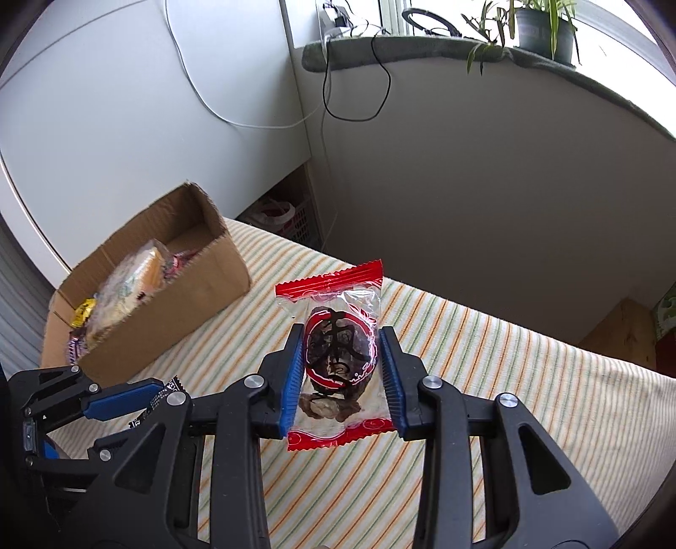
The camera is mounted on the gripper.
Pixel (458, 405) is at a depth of 6.5 centimeters.
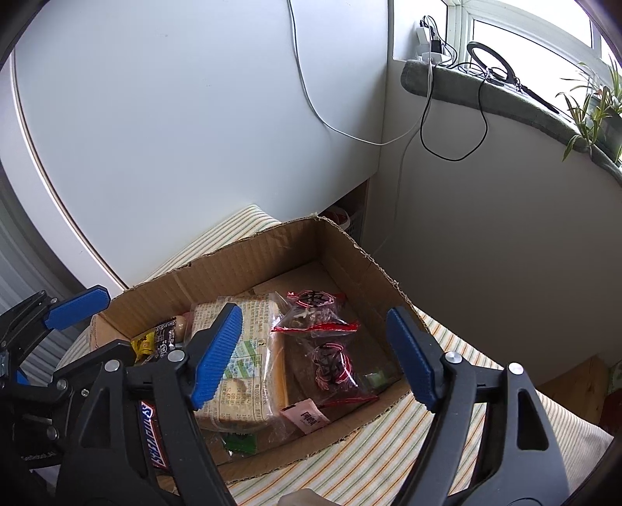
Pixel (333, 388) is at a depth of 14.5 centimeters.
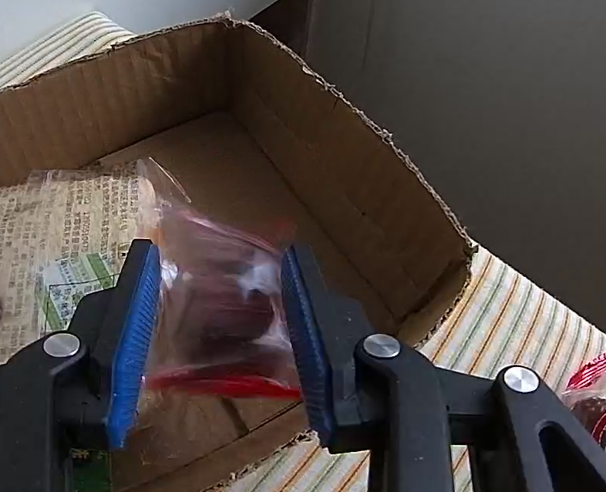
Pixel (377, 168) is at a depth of 18.4 centimeters.
